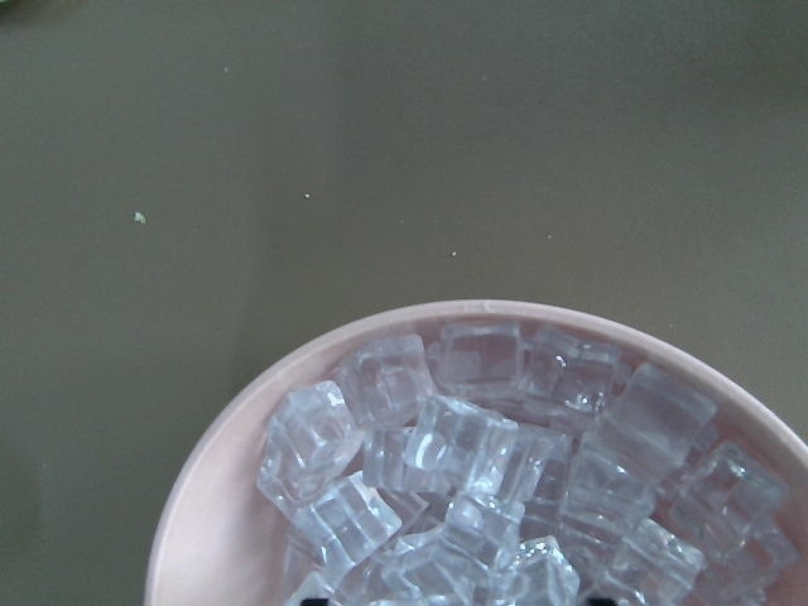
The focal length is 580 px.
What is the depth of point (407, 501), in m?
0.191
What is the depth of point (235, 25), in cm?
26.0
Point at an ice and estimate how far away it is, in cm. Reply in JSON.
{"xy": [312, 432], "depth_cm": 17.6}
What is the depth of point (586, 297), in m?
0.236
